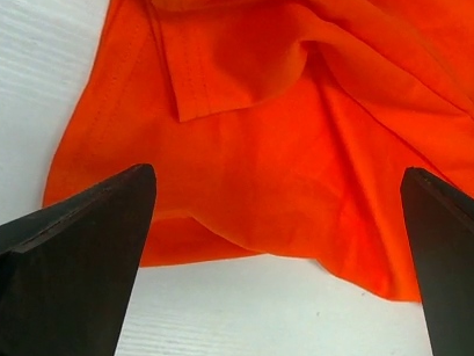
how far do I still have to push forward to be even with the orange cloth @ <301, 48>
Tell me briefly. About 8.6 centimeters, forward only.
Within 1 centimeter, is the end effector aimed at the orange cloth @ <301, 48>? Nope
